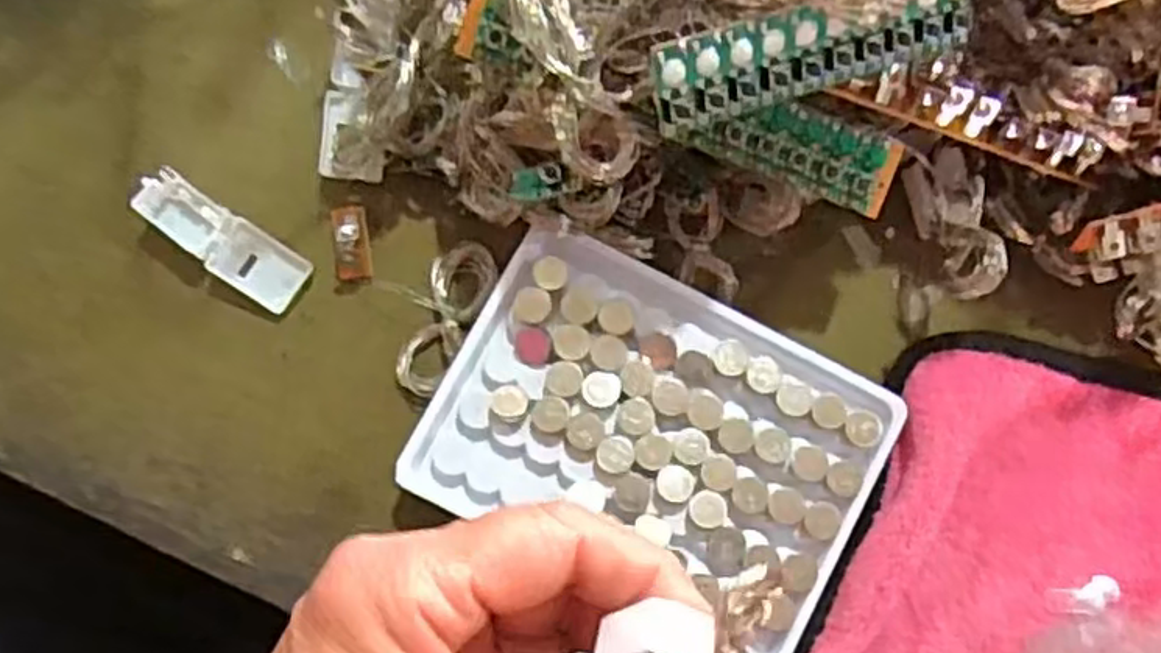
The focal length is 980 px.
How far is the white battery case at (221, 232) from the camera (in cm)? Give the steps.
Edge pixels: (139, 182), (300, 292)
Actual size ≈ 6.1 cm
Apparent size = √((300 − 139)² + (292 − 182)²) = 195 px
Depth = focal length × actual size / apparent size = 980 × 6.1 / 195 = 30.7 cm
